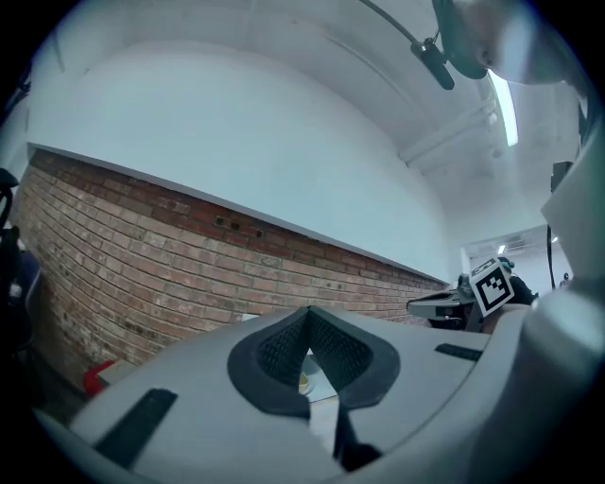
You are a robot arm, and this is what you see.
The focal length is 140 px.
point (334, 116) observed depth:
100 cm.
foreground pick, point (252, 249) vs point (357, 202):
Point (252, 249).
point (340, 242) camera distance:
76 cm.
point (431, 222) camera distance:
166 cm.
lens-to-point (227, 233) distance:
62 cm.
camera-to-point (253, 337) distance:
7 cm.
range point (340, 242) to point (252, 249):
46 cm.
